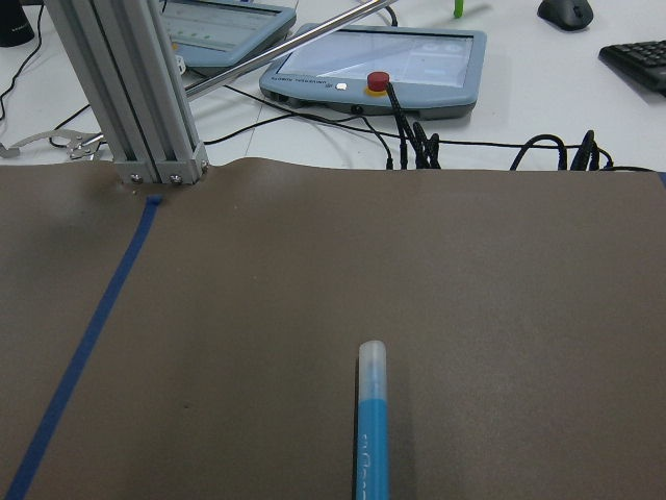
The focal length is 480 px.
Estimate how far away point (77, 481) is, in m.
0.24
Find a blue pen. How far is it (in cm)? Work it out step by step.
Pixel: (373, 427)
Edge pixels: (357, 420), (386, 420)
Size in pixels = 386 - 357 = 29 px
Actual size ≈ 1.5 cm
Depth = focal length × actual size / size in pixels = 480 × 1.5 / 29 = 24.8 cm
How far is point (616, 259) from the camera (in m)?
0.32
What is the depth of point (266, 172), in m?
0.40
